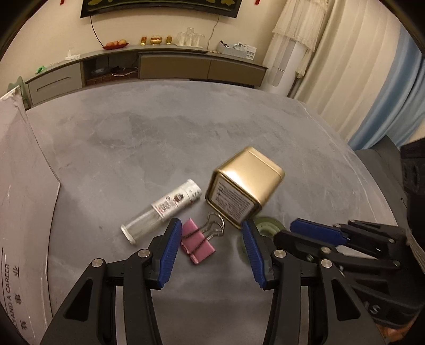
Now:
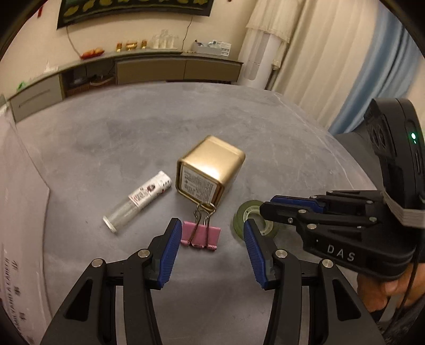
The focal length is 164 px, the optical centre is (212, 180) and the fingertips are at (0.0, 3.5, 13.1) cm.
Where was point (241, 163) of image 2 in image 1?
[280, 181]
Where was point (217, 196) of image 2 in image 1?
[251, 215]
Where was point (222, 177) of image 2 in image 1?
[260, 195]
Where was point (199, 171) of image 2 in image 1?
[236, 185]
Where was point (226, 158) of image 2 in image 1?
[266, 175]
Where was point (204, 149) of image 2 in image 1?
[243, 162]
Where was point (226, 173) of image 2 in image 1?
[265, 191]
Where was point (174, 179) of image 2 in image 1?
[204, 189]
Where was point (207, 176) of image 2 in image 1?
[245, 192]
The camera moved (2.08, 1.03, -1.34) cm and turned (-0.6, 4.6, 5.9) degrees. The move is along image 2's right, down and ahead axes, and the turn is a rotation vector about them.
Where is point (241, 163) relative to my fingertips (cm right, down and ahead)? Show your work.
Same point in image 1: (280, 181)
Lens distortion: too large to triangulate
Depth by eye ≈ 15.5 cm
Right of the camera = (x - centre x) × depth / focal length = (241 - 212) × 15.5 / 164 = 2.7 cm
Down from the camera = (y - centre y) × depth / focal length = (163 - 180) × 15.5 / 164 = -1.6 cm
From the fingertips = (right, down, depth) - fingertips = (2.7, -1.6, 15.5) - (0.0, 3.5, 13.1) = (2.7, -5.1, 2.4) cm
Between the fingers? no
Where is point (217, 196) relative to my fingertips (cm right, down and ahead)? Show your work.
Same point in image 1: (251, 215)
Lens distortion: too large to triangulate
Depth by eye ≈ 14.4 cm
Right of the camera = (x - centre x) × depth / focal length = (217 - 212) × 14.4 / 164 = 0.4 cm
Down from the camera = (y - centre y) × depth / focal length = (196 - 180) × 14.4 / 164 = 1.4 cm
From the fingertips = (right, down, depth) - fingertips = (0.4, 1.4, 14.4) - (0.0, 3.5, 13.1) = (0.4, -2.1, 1.3) cm
Between the fingers? no
